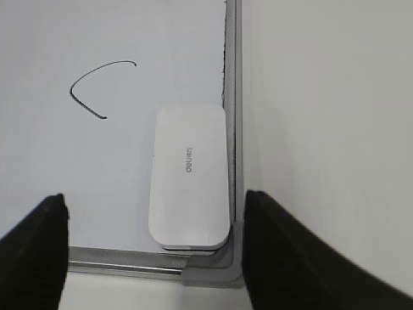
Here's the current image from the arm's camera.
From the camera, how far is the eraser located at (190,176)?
Approximately 335mm

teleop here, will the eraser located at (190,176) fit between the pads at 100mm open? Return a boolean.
True

